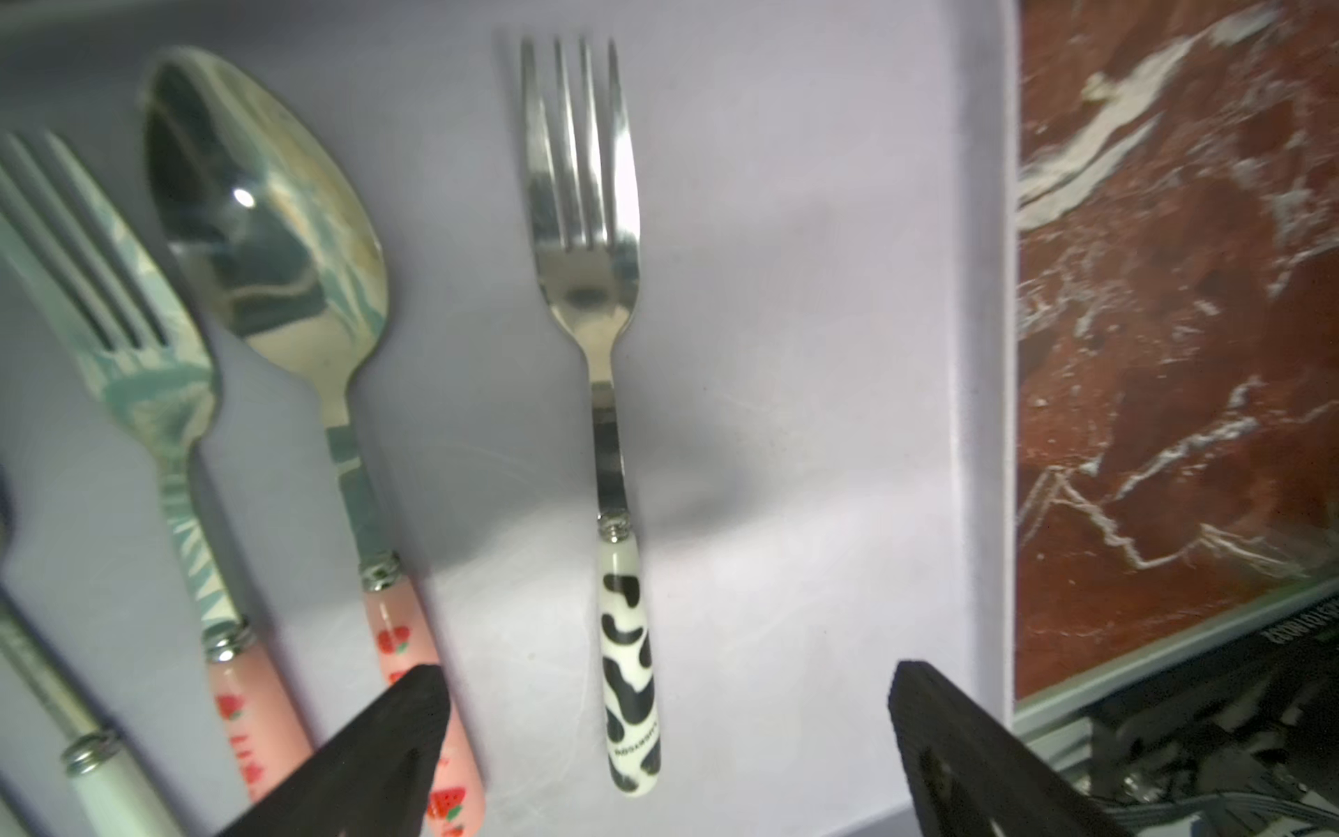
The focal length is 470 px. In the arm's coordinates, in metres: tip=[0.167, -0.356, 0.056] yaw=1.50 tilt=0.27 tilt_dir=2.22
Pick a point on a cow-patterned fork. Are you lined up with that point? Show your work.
Cow-patterned fork: at (607, 420)
Spot straight below the gripper: (645, 587)
Gap right in the image ≈ -0.008 m
Gap up in the image ≈ 0.042 m
Image right, in the arm's axes = (cos(yaw), sin(yaw)) = (cos(1.50), sin(1.50)) = (0.071, 0.997)
Image up, in the arm's axes = (-sin(yaw), cos(yaw)) = (-0.997, 0.071)
Move = gap right × image right + gap up × image up = -0.008 × (0.071, 0.997) + 0.042 × (-0.997, 0.071) = (-0.042, -0.005) m
New position = tip + move = (0.167, -0.356) + (-0.042, -0.005) = (0.125, -0.361) m
Length of the move = √((-0.042)² + (-0.005)²) = 0.042 m
Lined up (within 0.02 m)? 0.042 ≥ 0.02, so no
